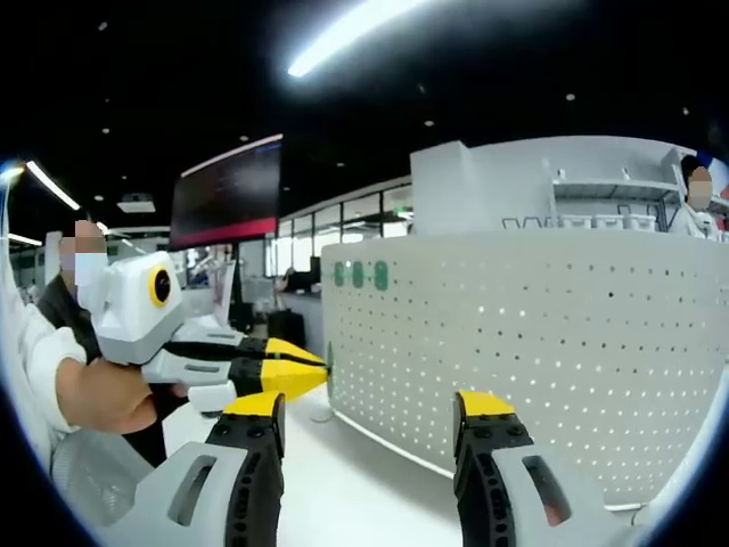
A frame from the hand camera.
What's the distance from my viewpoint to the plate at (548, 332)? 19.8 cm from the camera.
The dark wall screen at (228, 195) — depth? The depth is 68.3 cm.
Which of these two is further from the camera: pixel (415, 283), pixel (340, 272)? Pixel (340, 272) is more distant.
For this image, determine the depth of pixel (312, 294). 274.9 cm from the camera.
How far does pixel (387, 81) lie from the point of view of this shot? Pixel (387, 81) sits about 162.2 cm away.
How much greater is the camera distance to pixel (300, 342) than to pixel (541, 439)? That's about 243.4 cm.
Can you tell how far pixel (386, 197) is from the camera? I'd estimate 409.5 cm.
I'd like to know the distance between the dark wall screen at (228, 195) and the plate at (548, 332). The distance is about 89.3 cm.
